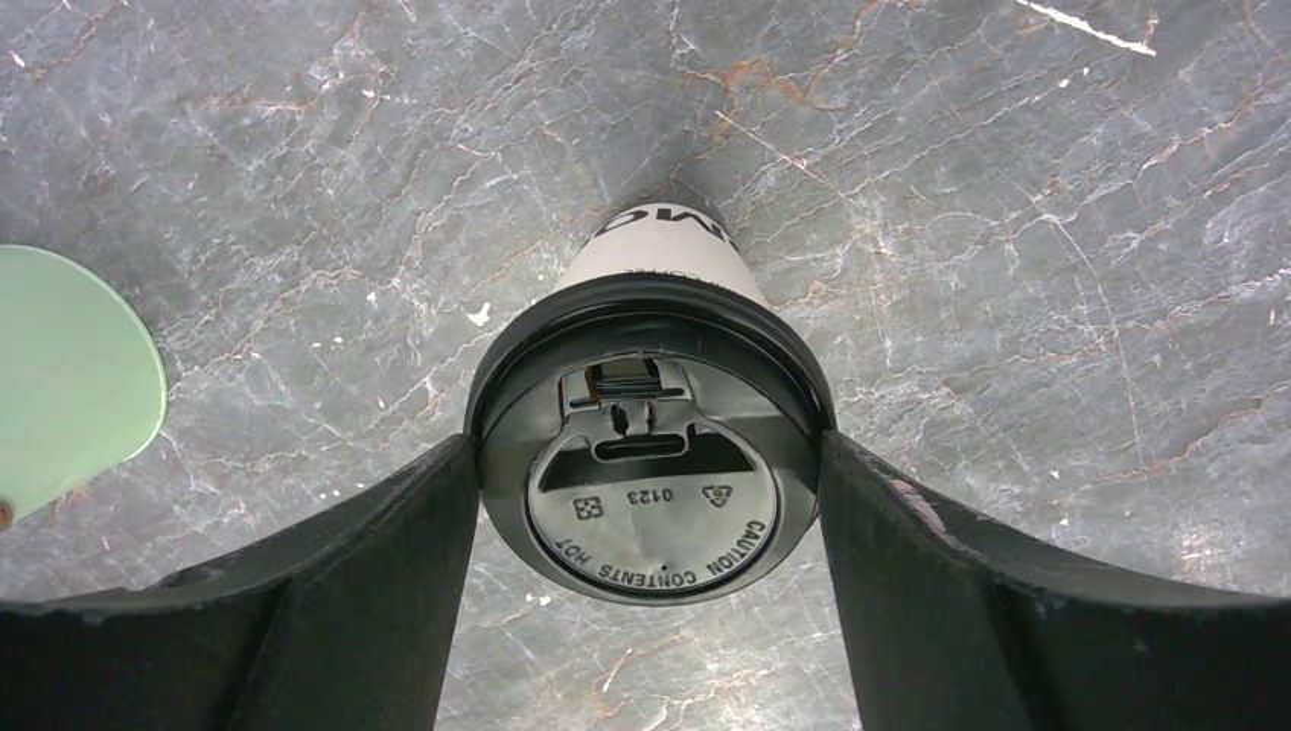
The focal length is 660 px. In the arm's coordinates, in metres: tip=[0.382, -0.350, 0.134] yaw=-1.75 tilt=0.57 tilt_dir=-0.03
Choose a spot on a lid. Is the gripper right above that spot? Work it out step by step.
Lid: pixel (655, 488)
Spot straight below the gripper: (647, 449)
Error right in the image ≈ 0.002 m
Error up in the image ≈ -0.009 m
Image right, in the arm's axes = (cos(yaw), sin(yaw)) = (cos(-1.75), sin(-1.75)) = (-0.178, -0.984)
Image up, in the arm's axes = (-sin(yaw), cos(yaw)) = (0.984, -0.178)
Move = error right · image right + error up · image up = 0.002 · (-0.178, -0.984) + (-0.009) · (0.984, -0.178) = (-0.009, 0.000) m
Target = tip + move = (0.382, -0.350) + (-0.009, 0.000) = (0.373, -0.350) m
Length of the move = √((-0.009)² + 0.000²) = 0.009 m
Lined up (within 0.02 m)? 0.009 < 0.02, so yes
